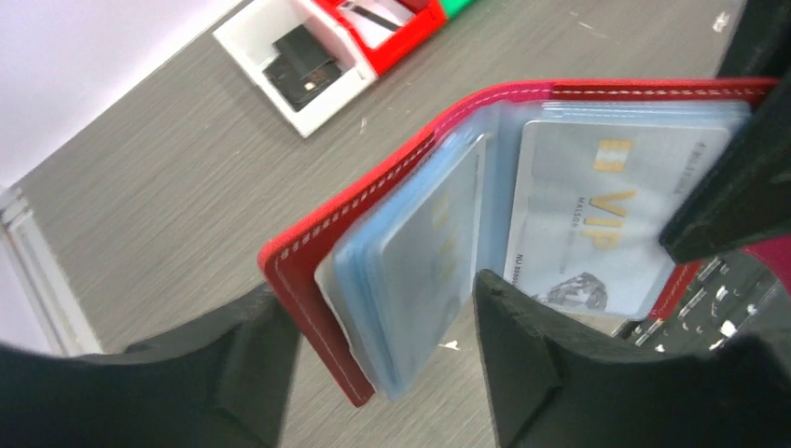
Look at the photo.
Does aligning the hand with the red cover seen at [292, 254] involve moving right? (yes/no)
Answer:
no
